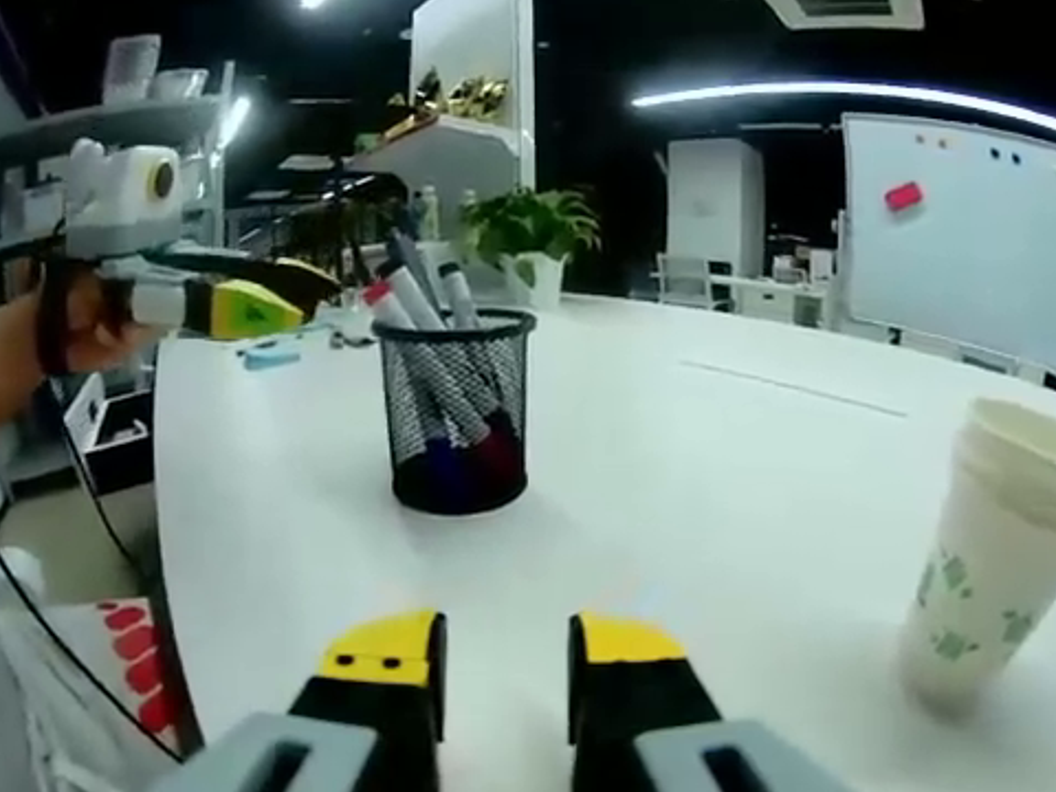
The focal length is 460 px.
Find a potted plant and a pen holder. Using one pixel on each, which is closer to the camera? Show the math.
Potted plant: pixel (526, 232), depth ≈ 102.6 cm
Pen holder: pixel (454, 381), depth ≈ 22.1 cm
Comparison: 22.1 < 102.6
Closer: pen holder
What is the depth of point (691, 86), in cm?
349.4
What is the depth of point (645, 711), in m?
0.07
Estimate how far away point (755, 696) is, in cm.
11.4
